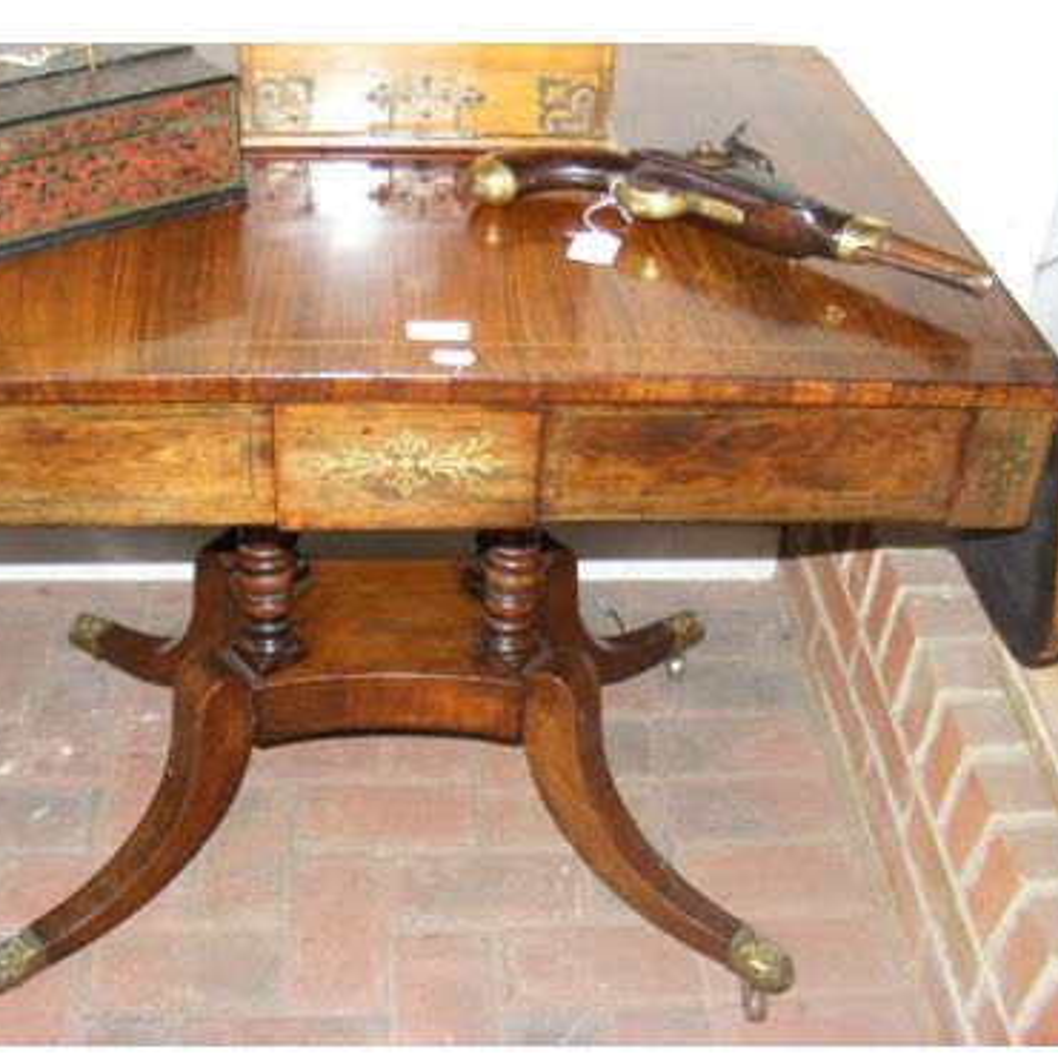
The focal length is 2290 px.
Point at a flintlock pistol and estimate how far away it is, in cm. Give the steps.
Position in the image: (722, 201)
Opposite edges: (476, 161), (990, 275)
Size in the image = sqrt((990 - 476)**2 + (275 - 161)**2) = 526 px
True size ~ 42.1 cm
Depth = focal length * true size / size in the image = 2290 * 42.1 / 526 = 183.3 cm
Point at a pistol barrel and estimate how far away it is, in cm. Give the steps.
Position in the image: (907, 255)
Opposite edges: (839, 233), (990, 284)
Size in the image = sqrt((990 - 839)**2 + (284 - 233)**2) = 159 px
True size ~ 12.2 cm
Depth = focal length * true size / size in the image = 2290 * 12.2 / 159 = 175.7 cm
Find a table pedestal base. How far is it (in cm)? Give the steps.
Position in the image: (390, 684)
Opposite edges: (75, 639), (676, 667)
Size in the image = sqrt((676 - 75)**2 + (667 - 639)**2) = 602 px
True size ~ 55.9 cm
Depth = focal length * true size / size in the image = 2290 * 55.9 / 602 = 212.6 cm
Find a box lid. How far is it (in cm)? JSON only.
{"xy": [32, 90], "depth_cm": 179.9}
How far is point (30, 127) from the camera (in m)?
1.760
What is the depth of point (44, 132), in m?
1.767
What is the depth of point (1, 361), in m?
1.663
